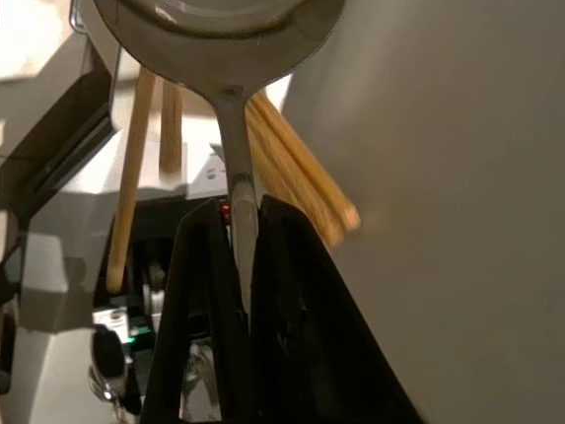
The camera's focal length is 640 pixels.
From the lens, the surface at 37,309 is about 26.7 in away.
The surface at 41,257 lies at roughly 25.5 in from the camera.
In the real scene, the surface at 59,223 and the surface at 51,49 are separated by 10.4 in, point to point.
From the lens, the surface at 78,276 is about 26.1 in away.
Between the surface at 6,116 and the surface at 59,223, the one more in the foreground is the surface at 59,223.
The surface at 6,116 lies at a distance from the surface at 37,309 of about 10.7 in.
The camera is separated from the surface at 51,49 by 30.5 in.
The distance of the surface at 78,276 from the surface at 74,413 is about 8.2 in.
